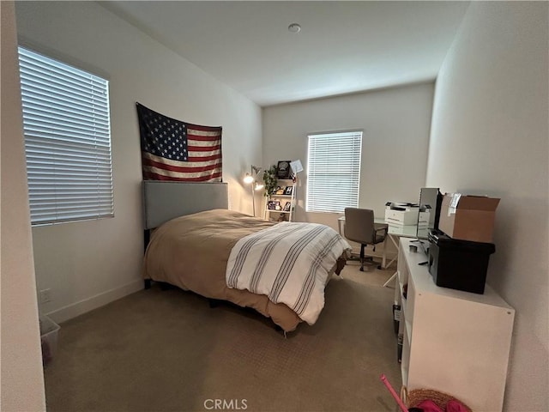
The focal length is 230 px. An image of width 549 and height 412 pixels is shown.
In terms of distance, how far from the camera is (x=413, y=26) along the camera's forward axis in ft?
7.45

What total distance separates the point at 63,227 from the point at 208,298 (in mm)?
1425

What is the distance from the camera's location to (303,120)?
174 inches

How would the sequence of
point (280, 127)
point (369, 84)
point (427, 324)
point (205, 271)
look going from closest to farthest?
point (427, 324) → point (205, 271) → point (369, 84) → point (280, 127)

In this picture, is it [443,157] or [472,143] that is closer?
[472,143]

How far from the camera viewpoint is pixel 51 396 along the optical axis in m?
1.32

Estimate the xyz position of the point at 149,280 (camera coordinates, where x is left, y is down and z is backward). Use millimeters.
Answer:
(1479, 879, -2682)

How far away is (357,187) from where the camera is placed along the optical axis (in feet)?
13.6

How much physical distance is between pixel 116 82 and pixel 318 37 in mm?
2175

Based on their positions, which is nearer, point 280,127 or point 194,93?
point 194,93

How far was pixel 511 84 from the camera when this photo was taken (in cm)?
115

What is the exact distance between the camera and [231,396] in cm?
135

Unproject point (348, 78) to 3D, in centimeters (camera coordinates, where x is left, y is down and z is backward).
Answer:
(-111, -190, -338)

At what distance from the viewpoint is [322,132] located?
428 centimetres

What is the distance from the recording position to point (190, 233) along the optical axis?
241cm

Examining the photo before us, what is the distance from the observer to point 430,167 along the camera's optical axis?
329 centimetres

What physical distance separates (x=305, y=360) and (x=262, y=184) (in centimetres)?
352

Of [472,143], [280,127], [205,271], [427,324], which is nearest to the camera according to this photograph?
[427,324]

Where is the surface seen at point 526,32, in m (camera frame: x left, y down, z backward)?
(-1.17, -0.81, -1.06)

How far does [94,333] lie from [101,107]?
2050 millimetres

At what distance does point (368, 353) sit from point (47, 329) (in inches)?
92.6

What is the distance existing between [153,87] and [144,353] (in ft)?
8.87

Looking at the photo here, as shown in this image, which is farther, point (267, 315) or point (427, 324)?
point (267, 315)
